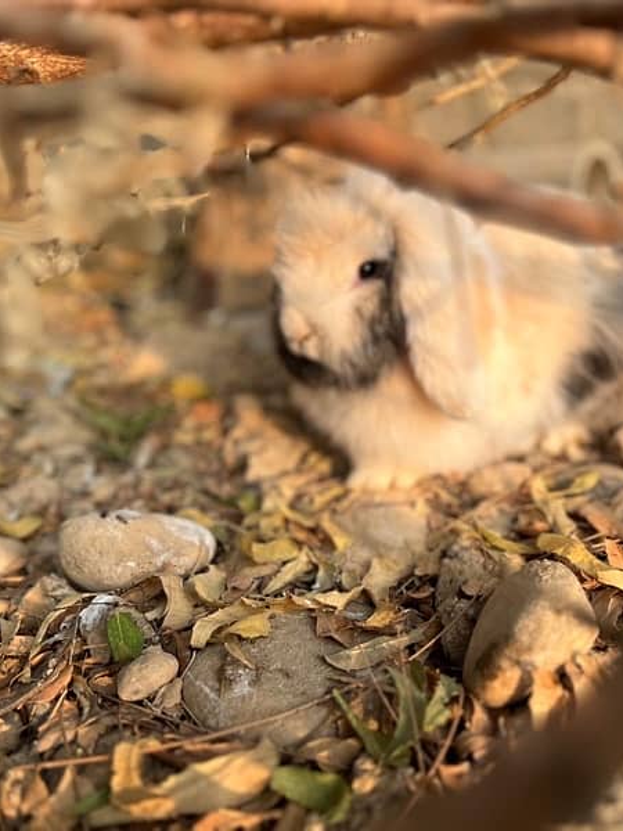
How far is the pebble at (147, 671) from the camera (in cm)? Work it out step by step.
Edges: (119, 698), (171, 654)
Real size ≈ 2.7 cm
Size in pixels = sqrt((171 - 119)^2 + (698 - 654)^2) = 68 px
Focal length ≈ 810 px
Distance = focal length * real size / size in pixels = 810 * 2.7 / 68 = 32.2 cm
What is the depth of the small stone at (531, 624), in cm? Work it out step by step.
Edges: (462, 675), (583, 588)
Real size ≈ 5.4 cm
Size in pixels = sqrt((583 - 462)^2 + (675 - 588)^2) = 149 px
Distance = focal length * real size / size in pixels = 810 * 5.4 / 149 = 29.4 cm
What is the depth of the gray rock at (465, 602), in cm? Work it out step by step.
Edges: (515, 556), (452, 664)
Real size ≈ 5.4 cm
Size in pixels = sqrt((515 - 452)^2 + (664 - 556)^2) = 125 px
Distance = focal length * real size / size in pixels = 810 * 5.4 / 125 = 35.0 cm
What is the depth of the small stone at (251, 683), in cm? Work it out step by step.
Edges: (182, 680), (331, 680)
Real size ≈ 5.8 cm
Size in pixels = 331 - 182 = 149 px
Distance = focal length * real size / size in pixels = 810 * 5.8 / 149 = 31.5 cm
